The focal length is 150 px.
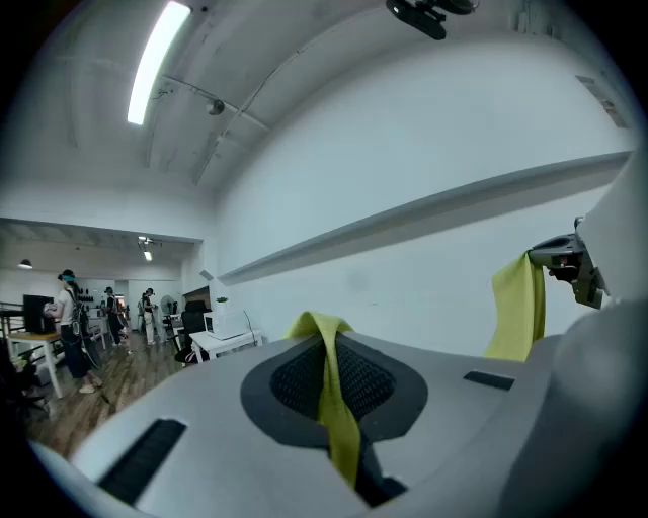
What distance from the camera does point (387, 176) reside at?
73.5 cm

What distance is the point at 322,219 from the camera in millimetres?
956

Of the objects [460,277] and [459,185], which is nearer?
[459,185]

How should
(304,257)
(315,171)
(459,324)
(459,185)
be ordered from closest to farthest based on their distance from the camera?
(459,185), (459,324), (315,171), (304,257)

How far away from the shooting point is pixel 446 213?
0.690 metres

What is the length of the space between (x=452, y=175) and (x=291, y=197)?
1.062 meters

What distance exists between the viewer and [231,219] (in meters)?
1.815

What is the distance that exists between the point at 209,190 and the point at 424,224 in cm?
317.2

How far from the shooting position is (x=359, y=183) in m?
0.827

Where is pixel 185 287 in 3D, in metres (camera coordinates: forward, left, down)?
(4.328, 5.001, 1.083)

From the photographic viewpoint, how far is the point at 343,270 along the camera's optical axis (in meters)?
1.026

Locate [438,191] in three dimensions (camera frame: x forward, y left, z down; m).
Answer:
(0.584, -0.531, -0.309)

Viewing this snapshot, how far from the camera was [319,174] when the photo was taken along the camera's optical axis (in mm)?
1007

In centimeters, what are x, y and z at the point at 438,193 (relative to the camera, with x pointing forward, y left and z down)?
(59.2, -53.6, -30.3)

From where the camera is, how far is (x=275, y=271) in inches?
56.50

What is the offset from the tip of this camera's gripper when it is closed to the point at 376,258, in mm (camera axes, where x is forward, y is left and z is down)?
(798, -305, -49)

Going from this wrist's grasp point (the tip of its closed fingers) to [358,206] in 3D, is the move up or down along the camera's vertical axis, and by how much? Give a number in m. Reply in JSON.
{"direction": "up", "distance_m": 0.339}

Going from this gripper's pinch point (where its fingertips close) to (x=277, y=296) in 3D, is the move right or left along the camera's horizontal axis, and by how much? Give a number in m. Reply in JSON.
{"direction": "left", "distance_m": 0.458}

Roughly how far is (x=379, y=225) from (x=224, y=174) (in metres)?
2.529

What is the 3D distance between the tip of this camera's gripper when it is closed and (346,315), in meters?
0.957

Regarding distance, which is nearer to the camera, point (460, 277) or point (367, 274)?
point (460, 277)

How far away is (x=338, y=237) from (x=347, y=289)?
1.208ft

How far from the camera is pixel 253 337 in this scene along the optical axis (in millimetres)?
1313

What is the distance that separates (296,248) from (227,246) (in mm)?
1248

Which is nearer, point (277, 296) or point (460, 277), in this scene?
point (460, 277)

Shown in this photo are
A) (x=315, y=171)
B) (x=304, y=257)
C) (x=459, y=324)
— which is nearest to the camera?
(x=459, y=324)

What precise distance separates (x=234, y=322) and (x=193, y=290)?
3467mm
